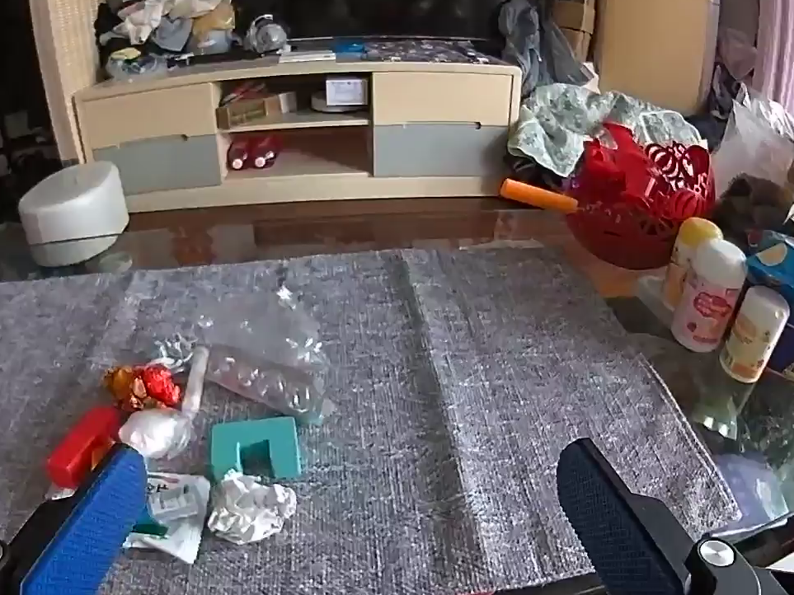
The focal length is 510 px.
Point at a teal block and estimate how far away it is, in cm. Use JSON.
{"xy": [273, 436], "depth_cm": 33.8}
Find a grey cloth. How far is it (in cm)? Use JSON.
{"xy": [470, 362], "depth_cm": 42.3}
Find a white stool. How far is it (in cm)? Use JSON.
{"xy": [76, 213], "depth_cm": 124.2}
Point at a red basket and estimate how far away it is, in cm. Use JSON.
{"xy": [630, 231], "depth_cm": 48.8}
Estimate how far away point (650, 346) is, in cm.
42.7
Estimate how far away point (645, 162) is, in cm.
54.6
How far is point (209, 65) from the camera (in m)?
1.516
